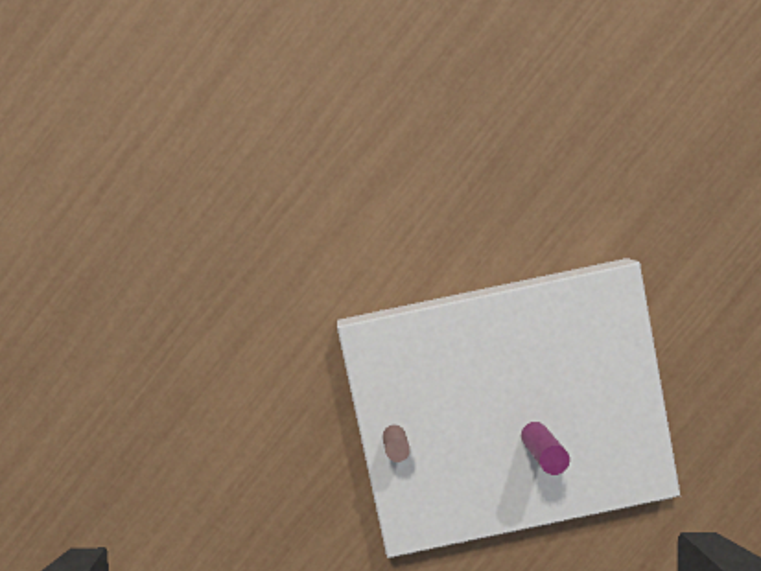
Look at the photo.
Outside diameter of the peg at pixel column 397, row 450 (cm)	0.6 cm
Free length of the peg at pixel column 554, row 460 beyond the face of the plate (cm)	1.8 cm
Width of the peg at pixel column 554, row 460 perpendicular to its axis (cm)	0.7 cm
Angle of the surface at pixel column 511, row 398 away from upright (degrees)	90 deg
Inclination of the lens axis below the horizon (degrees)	81 deg
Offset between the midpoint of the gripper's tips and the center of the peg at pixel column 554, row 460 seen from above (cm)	4.1 cm
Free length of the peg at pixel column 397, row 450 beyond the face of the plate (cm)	1.0 cm
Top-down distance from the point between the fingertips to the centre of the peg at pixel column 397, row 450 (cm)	1.1 cm
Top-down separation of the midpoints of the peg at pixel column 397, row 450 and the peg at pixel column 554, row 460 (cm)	3.5 cm
